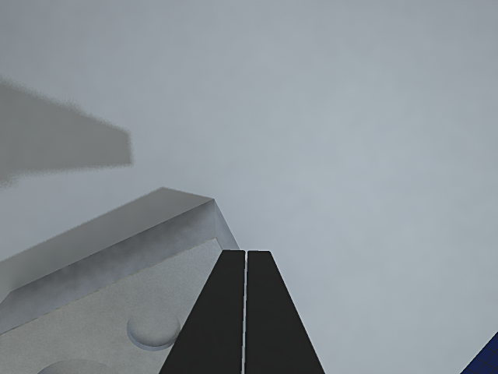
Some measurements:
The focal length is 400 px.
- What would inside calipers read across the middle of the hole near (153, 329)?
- approximately 0.024 m
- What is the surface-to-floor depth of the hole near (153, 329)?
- approximately 0.003 m
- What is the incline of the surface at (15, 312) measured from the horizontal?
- approximately 90°
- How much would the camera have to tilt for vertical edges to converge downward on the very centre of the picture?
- approximately 18°
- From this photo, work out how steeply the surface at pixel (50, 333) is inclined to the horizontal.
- approximately 0°
